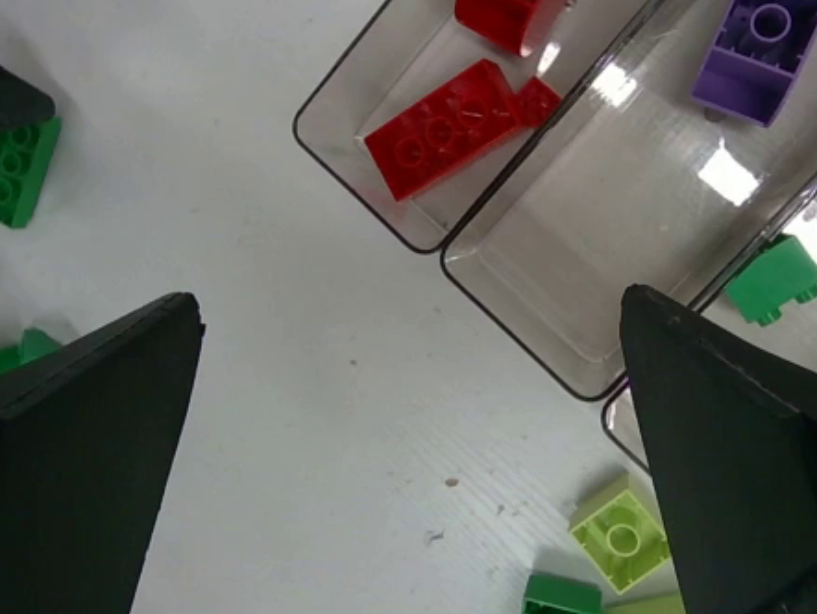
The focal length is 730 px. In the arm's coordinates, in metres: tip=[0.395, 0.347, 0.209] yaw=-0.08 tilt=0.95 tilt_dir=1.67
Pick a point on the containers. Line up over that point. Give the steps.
Containers: at (570, 215)
Spot straight below the gripper: (527, 275)
Gap right in the image ≈ 0.020 m
Gap up in the image ≈ 0.026 m
Image right, in the arm's axes = (cos(yaw), sin(yaw)) = (cos(-0.08), sin(-0.08)) = (0.997, -0.080)
Image up, in the arm's axes = (-sin(yaw), cos(yaw)) = (0.080, 0.997)
Move = gap right × image right + gap up × image up = 0.020 × (0.997, -0.080) + 0.026 × (0.080, 0.997) = (0.022, 0.024) m
New position = tip + move = (0.395, 0.347) + (0.022, 0.024) = (0.417, 0.371) m
Length of the move = √(0.022² + 0.024²) = 0.033 m
Lined up before moving (within 0.02 m)? 0.033 ≥ 0.02, so no
